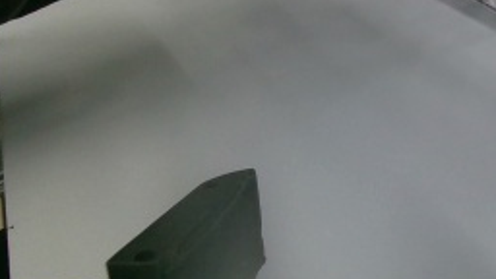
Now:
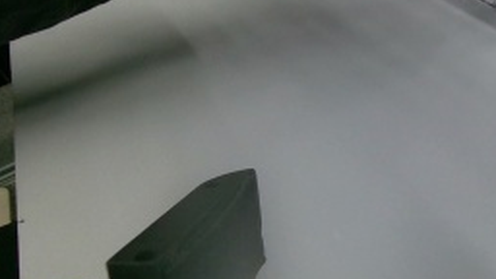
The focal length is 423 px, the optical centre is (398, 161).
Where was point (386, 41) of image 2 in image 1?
[374, 38]
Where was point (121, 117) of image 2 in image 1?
[109, 119]
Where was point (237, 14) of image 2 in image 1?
[224, 14]
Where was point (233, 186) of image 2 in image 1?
on the gripper
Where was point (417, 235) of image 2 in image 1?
[407, 230]
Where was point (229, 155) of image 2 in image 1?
[219, 156]
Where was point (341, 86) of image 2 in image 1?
[330, 84]
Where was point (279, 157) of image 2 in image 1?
[269, 157]
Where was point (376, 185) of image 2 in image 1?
[366, 181]
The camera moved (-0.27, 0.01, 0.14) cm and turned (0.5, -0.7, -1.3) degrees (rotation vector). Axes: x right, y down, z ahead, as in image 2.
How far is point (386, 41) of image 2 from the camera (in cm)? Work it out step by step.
Match in image 1: (374, 38)
Lens distortion: small
Without the rotation = (374, 38) rotated by (-0.5, 0.7, 1.3) degrees = (382, 42)
Disparity in x = 382 - 386 = -4 px, too small to triangulate
Estimated depth ≈ 29.7 cm
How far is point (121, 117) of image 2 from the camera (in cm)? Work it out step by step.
Match in image 1: (109, 119)
Lens distortion: small
Without the rotation = (109, 119) rotated by (-0.5, 0.7, 1.3) degrees = (118, 117)
Disparity in x = 118 - 121 = -3 px, too small to triangulate
Estimated depth ≈ 27.0 cm
